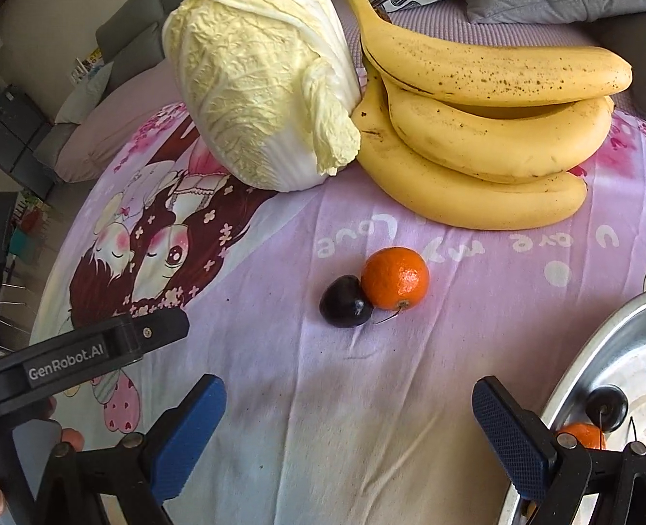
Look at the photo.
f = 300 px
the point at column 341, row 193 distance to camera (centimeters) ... 21.5
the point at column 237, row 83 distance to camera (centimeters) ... 12.0
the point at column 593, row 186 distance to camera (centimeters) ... 15.2
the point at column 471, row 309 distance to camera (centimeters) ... 15.2
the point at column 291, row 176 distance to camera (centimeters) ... 19.4
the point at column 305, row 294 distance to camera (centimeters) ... 18.9
